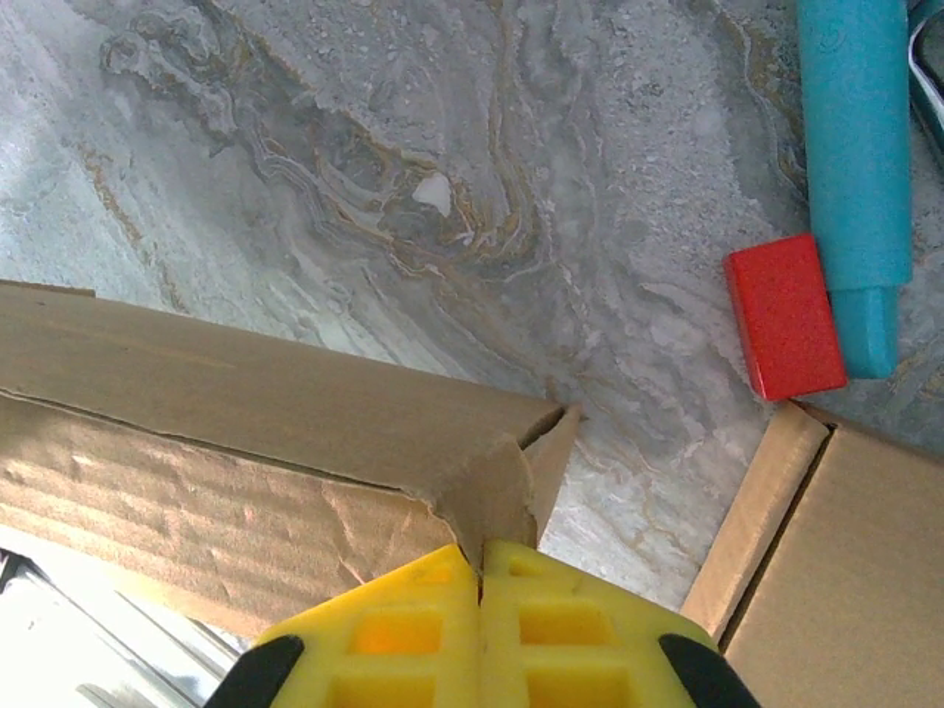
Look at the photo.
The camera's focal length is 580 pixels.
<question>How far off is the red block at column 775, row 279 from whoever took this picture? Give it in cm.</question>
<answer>21.8 centimeters.</answer>
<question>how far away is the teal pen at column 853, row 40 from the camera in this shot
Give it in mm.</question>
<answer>202 millimeters.</answer>
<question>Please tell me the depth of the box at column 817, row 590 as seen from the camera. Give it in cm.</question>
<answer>19.9 centimeters.</answer>
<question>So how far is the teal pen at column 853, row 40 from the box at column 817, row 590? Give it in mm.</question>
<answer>194 millimeters.</answer>
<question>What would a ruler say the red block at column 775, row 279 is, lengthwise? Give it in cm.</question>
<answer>5.9 centimeters.</answer>
